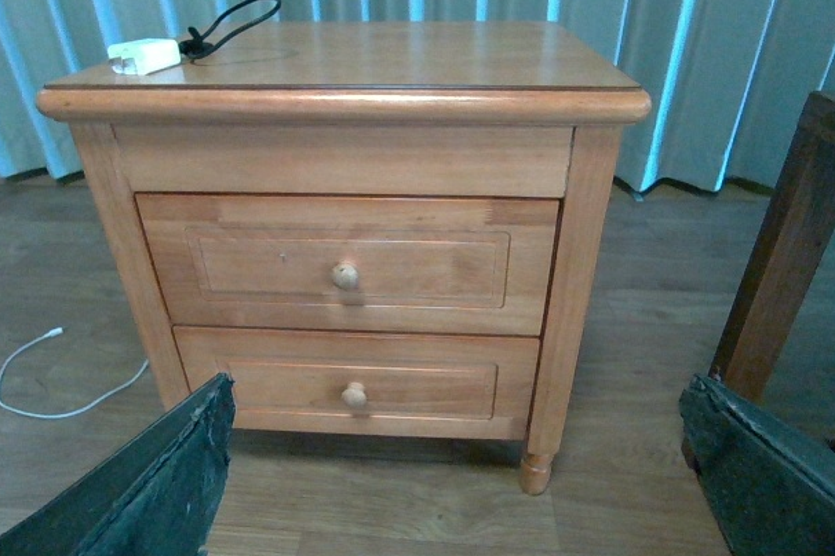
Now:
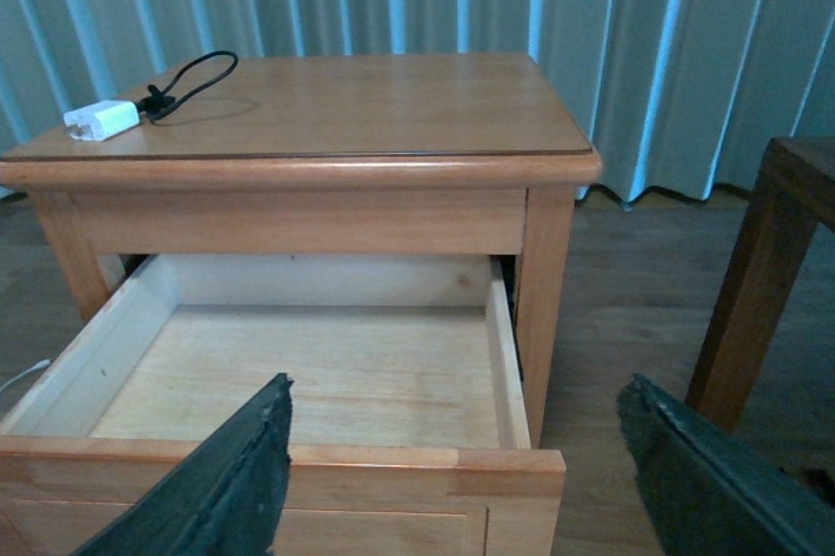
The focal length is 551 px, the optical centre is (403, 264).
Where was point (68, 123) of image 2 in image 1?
[111, 55]
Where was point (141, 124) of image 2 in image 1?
[181, 64]
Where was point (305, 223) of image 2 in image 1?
[348, 160]
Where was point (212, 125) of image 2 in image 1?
[254, 66]
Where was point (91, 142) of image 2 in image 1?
[134, 76]
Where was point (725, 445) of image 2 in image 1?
on the gripper
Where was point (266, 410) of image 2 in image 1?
on the gripper
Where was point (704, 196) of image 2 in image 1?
[716, 188]
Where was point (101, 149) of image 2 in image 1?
[145, 80]
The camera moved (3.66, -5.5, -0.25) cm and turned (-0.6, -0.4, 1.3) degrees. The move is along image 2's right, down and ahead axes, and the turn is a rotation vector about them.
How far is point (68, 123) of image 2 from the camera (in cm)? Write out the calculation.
In image 1: (111, 55)
Lens distortion: small
With the camera's turn undone = (111, 55) rotated by (0.6, 0.4, -1.3) degrees = (110, 56)
Disparity in y = 56 - 123 = -67 px
Pixels from centre = 56 - 264 = -208 px
Depth = (focal length × move down - pixels from centre × move ahead) / disparity = (551 × (-5.5) - (-208) × (-0.25)) / (-67) = (-3030.5 - 52) / (-67) = -3082.5 / (-67) = 46.0 cm
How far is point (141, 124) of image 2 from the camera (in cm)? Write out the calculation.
In image 1: (181, 64)
Lens distortion: small
With the camera's turn undone = (181, 64) rotated by (0.6, 0.4, -1.3) degrees = (180, 63)
Disparity in y = 63 - 124 = -61 px
Pixels from centre = 63 - 264 = -201 px
Depth = (focal length × move down - pixels from centre × move ahead) / disparity = (551 × (-5.5) - (-201) × (-0.25)) / (-61) = (-3030.5 - 50.25) / (-61) = -3080.75 / (-61) = 50.5 cm
